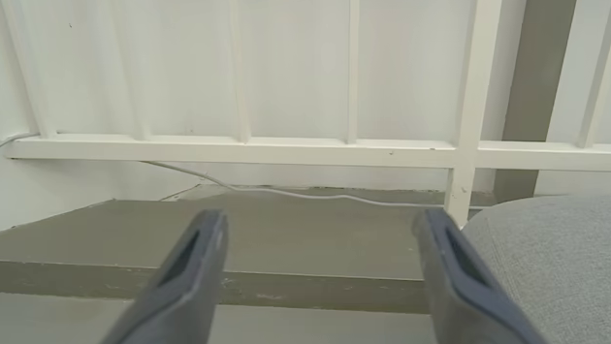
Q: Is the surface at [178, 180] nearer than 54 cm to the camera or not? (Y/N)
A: N
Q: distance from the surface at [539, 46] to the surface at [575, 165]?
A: Around 270 mm, point to point.
